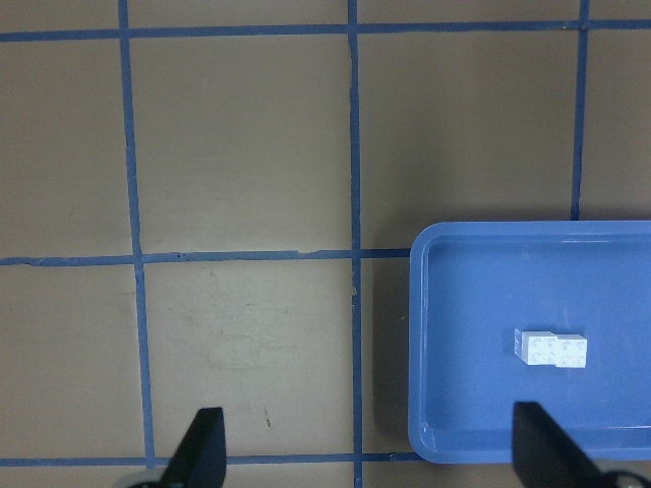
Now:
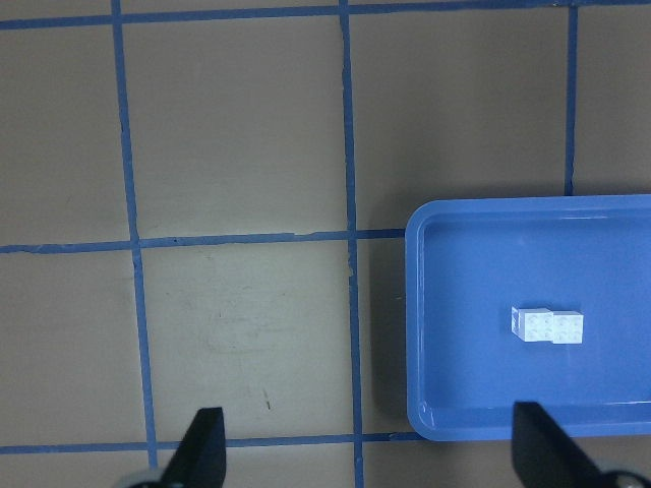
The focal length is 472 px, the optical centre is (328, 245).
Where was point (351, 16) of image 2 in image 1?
[359, 35]
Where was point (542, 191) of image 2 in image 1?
[548, 214]
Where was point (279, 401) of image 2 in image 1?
[279, 419]
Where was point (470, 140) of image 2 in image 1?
[477, 162]
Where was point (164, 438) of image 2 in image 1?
[163, 454]
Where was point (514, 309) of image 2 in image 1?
[517, 331]
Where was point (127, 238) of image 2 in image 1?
[130, 252]
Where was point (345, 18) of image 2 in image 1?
[353, 37]
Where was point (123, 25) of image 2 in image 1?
[130, 40]
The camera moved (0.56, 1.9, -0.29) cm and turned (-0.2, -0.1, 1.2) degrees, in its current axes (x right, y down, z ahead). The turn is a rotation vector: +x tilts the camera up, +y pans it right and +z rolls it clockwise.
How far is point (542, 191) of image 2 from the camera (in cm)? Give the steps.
Match in image 1: (548, 214)
Lens distortion: small
Without the rotation = (548, 214) rotated by (0.2, 0.1, -1.2) degrees = (548, 208)
Disparity in y = 208 - 191 = 17 px
Pixels from centre = 208 - 245 = -37 px
Depth = (focal length * move down - pixels from centre * move ahead) / disparity = (472 * 1.9 - (-37) * (-0.29)) / 17 = (896.8 - 10.73) / 17 = 886.07 / 17 = 52.1 cm
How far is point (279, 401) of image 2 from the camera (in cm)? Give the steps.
Match in image 1: (279, 419)
Lens distortion: small
Without the rotation = (279, 419) rotated by (0.2, 0.1, -1.2) degrees = (284, 418)
Disparity in y = 418 - 401 = 17 px
Pixels from centre = 418 - 245 = 173 px
Depth = (focal length * move down - pixels from centre * move ahead) / disparity = (472 * 1.9 - 173 * (-0.29)) / 17 = (896.8 - (-50.17)) / 17 = 946.97 / 17 = 55.7 cm
